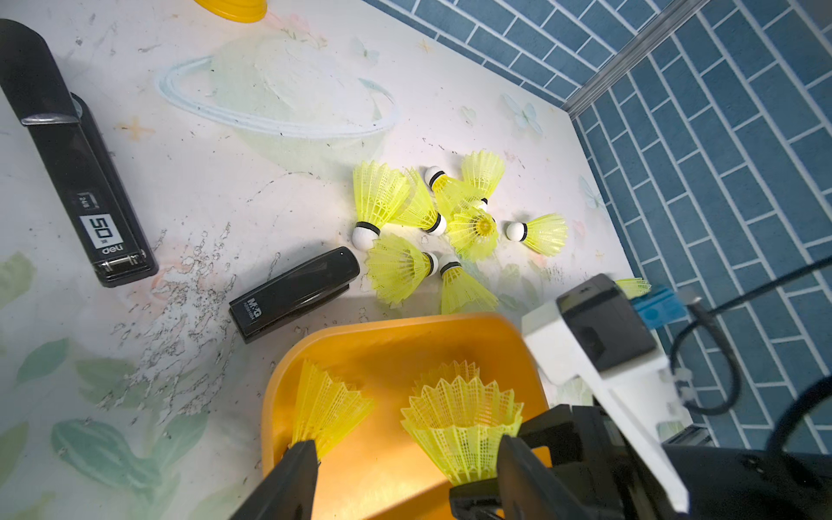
distance from fingertips to the neon shuttlecock at (379, 185): 24.1 cm
